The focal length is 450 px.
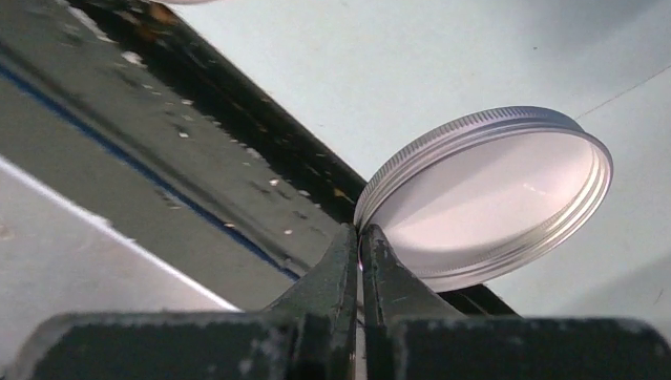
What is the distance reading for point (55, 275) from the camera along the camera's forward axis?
1.132ft

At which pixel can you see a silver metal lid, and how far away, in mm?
(490, 197), 147 mm

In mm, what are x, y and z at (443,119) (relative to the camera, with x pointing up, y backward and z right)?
(35, -221, 54)

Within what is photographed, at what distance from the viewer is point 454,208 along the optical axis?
0.478 feet

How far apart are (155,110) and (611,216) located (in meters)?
0.254

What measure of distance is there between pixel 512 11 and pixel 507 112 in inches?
3.60

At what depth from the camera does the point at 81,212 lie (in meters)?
0.297

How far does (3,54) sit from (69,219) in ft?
0.365

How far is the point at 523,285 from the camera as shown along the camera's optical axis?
0.285 meters

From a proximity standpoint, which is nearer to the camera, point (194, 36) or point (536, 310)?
point (194, 36)

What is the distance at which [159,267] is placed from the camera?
32.1 cm

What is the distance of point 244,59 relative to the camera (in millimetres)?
218

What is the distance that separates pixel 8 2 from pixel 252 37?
117 mm

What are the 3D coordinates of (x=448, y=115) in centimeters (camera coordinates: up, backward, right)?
(3.7, -22.0, 5.6)

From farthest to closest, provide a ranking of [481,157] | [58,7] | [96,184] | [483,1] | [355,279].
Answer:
[96,184]
[58,7]
[483,1]
[481,157]
[355,279]

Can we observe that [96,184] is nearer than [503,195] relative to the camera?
No

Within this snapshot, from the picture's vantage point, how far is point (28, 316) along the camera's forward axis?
0.387 meters

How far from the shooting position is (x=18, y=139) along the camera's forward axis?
26.6 centimetres
